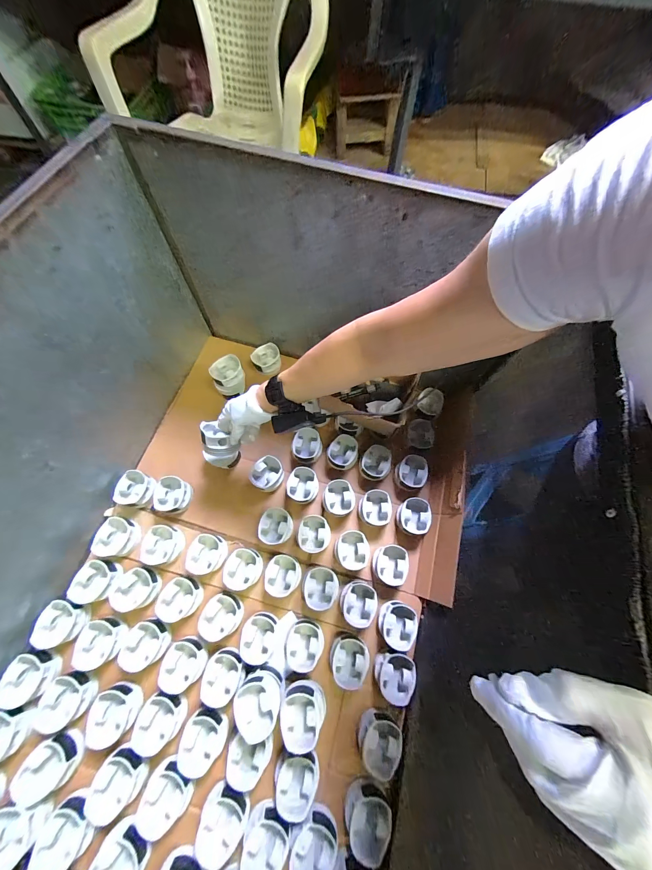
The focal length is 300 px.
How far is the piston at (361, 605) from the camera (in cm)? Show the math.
Endpoints: (358, 580), (358, 630)
Physical size ≈ 10.1 cm
Size in pixels = 630 − 580 = 50 px
Distance = focal length × physical size / size in pixels = 300 × 10.1 / 50 = 60.6 cm
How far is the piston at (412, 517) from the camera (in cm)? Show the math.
Endpoints: (414, 497), (414, 536)
Physical size ≈ 8.6 cm
Size in pixels = 536 − 497 = 39 px
Distance = focal length × physical size / size in pixels = 300 × 8.6 / 39 = 66.2 cm
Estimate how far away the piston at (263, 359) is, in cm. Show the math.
Endpoints: (268, 342), (268, 376)
Physical size ≈ 9.1 cm
Size in pixels = 376 − 342 = 34 px
Distance = focal length × physical size / size in pixels = 300 × 9.1 / 34 = 80.3 cm
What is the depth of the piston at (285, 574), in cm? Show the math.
Endpoints: (281, 554), (281, 599)
Physical size ≈ 9.4 cm
Size in pixels = 599 − 554 = 45 px
Distance = focal length × physical size / size in pixels = 300 × 9.4 / 45 = 62.7 cm
